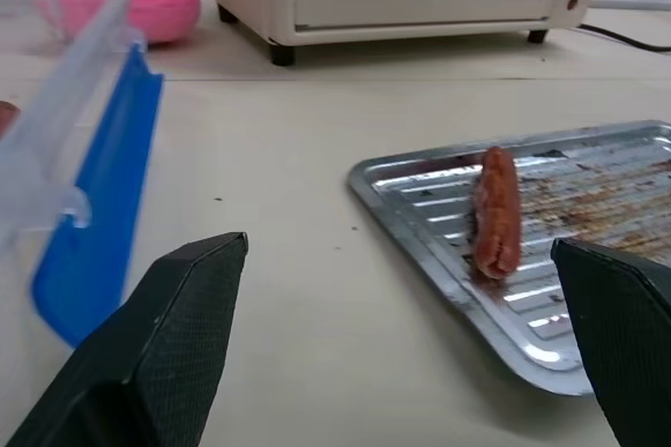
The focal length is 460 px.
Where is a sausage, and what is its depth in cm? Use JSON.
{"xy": [497, 253], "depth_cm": 16.7}
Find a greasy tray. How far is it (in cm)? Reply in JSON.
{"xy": [645, 190], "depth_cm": 23.7}
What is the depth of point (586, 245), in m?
0.091
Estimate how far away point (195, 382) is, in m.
0.073
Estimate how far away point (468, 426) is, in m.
0.123
